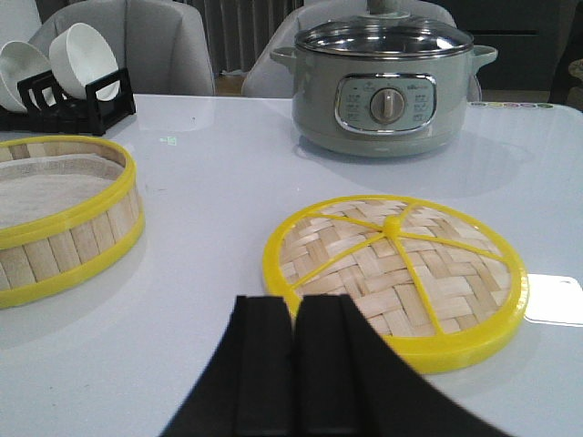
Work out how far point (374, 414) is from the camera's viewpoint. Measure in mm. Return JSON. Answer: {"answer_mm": 69}
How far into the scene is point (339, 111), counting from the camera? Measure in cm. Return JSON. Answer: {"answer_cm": 55.6}
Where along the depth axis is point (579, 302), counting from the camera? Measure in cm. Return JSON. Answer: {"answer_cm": 36.0}
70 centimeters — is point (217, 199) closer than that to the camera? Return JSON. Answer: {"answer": true}
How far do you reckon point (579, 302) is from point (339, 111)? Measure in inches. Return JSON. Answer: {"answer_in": 12.8}
